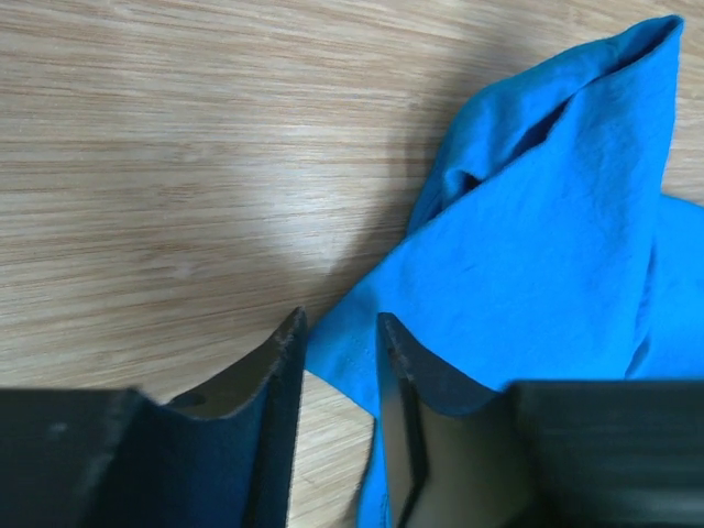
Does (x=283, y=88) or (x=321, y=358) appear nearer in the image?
(x=283, y=88)

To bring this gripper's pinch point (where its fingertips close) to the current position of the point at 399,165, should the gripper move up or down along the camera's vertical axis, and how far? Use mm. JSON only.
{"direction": "up", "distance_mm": 55}

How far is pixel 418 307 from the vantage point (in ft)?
0.530

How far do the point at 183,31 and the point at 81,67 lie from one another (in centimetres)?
2.6

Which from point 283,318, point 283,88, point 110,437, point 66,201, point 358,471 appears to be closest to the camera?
point 110,437

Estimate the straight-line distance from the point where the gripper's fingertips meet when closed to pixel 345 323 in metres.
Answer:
0.005

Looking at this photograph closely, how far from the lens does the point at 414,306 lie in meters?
0.161

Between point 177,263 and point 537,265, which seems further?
point 537,265

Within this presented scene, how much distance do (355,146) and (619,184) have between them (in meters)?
0.095

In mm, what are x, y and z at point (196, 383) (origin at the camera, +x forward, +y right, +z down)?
(138, -50, 38)

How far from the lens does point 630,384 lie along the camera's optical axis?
0.035 m

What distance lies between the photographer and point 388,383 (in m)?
0.099

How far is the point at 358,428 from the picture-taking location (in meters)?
0.182

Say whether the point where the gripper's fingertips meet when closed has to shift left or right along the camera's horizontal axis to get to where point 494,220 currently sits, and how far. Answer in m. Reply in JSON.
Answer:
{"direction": "right", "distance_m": 0.053}

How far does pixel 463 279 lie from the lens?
16.2 cm

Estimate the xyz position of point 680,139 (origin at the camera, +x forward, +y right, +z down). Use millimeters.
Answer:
(258, 198, -77)

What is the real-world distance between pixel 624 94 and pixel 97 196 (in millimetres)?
157

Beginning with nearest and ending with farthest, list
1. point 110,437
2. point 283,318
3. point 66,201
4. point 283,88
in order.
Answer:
1. point 110,437
2. point 66,201
3. point 283,88
4. point 283,318

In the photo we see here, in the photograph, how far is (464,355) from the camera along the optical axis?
17.6 cm

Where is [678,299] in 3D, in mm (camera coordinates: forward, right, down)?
(280, 213, 22)

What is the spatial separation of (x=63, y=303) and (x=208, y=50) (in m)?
0.077

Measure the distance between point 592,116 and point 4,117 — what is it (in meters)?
0.164

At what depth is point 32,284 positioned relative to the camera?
10.8cm

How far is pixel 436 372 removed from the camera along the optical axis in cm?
9.1

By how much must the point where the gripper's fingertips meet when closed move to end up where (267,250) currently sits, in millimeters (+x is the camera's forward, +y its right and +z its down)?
(-11, -24, -23)

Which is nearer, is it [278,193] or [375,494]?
[278,193]

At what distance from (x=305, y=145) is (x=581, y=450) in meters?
0.121
